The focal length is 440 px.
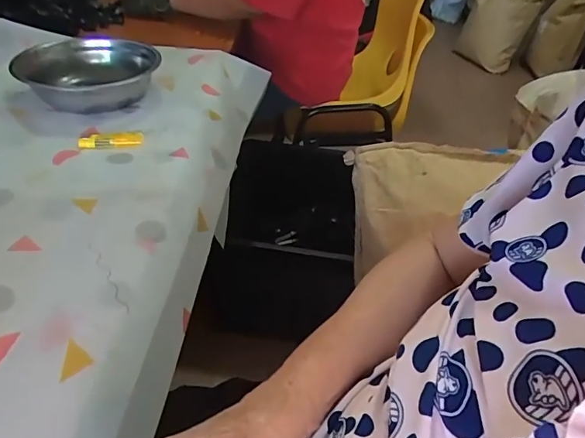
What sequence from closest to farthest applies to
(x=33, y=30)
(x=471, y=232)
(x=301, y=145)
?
(x=471, y=232), (x=33, y=30), (x=301, y=145)

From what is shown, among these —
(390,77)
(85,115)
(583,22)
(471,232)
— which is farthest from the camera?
(583,22)

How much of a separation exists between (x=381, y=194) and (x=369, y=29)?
929 mm

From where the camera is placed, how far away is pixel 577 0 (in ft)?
6.379

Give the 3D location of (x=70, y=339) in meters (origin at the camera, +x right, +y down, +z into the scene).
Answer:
(-0.176, 0.096, 0.352)

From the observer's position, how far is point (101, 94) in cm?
61.9

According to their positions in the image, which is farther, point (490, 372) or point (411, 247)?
point (411, 247)

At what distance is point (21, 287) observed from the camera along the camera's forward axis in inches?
15.43

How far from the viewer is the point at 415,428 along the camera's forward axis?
0.215 meters

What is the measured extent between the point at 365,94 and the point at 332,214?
39.2 cm

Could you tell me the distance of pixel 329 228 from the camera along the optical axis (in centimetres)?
113.8

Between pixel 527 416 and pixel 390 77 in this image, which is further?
pixel 390 77

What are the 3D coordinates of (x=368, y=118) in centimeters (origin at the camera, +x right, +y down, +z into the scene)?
(20.6, -27.4, 118.0)

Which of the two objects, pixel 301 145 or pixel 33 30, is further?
pixel 301 145

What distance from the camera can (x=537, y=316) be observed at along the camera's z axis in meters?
0.202

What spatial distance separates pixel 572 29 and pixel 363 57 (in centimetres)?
171.2

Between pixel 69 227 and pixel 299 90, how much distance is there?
0.769 meters

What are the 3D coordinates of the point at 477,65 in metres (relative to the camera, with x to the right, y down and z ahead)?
(0.970, -0.805, 2.273)

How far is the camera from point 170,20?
39.68 inches

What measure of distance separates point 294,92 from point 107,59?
49.1cm

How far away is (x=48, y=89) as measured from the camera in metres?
0.613

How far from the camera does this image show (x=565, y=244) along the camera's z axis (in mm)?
208

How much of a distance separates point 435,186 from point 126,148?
45.0cm
